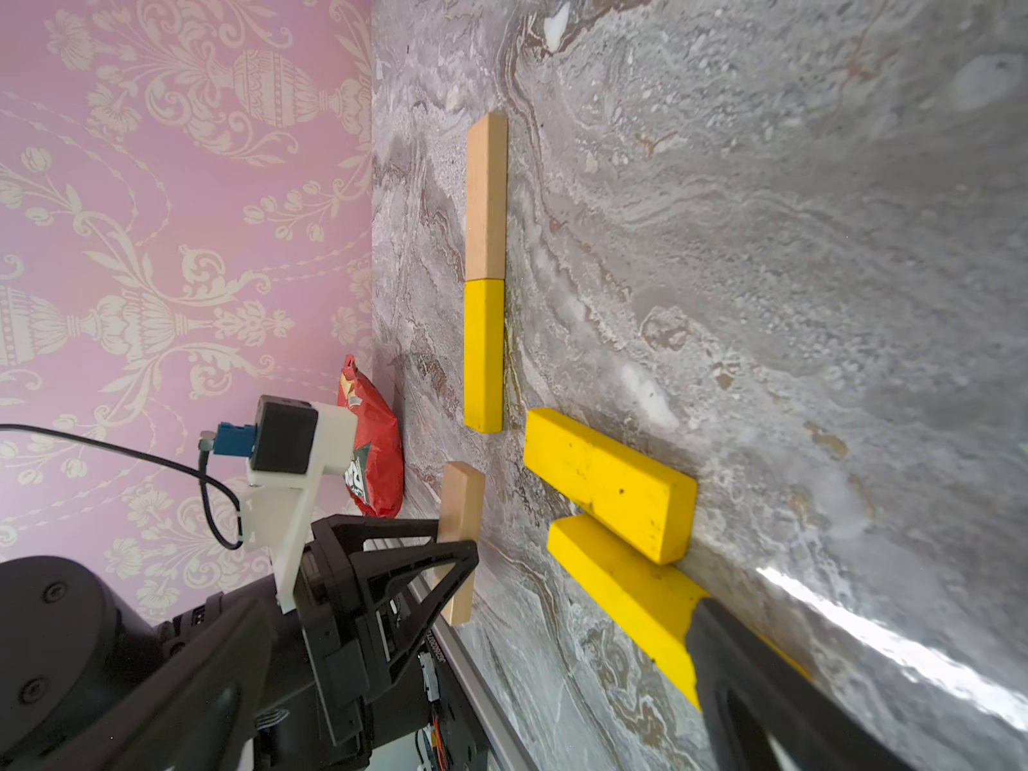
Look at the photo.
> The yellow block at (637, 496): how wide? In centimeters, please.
3.1
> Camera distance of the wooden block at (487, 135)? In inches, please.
10.1
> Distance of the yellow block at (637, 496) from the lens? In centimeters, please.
16.4
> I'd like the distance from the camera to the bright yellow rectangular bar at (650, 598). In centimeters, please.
15.0
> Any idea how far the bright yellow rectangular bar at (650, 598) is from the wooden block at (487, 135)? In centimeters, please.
23.6
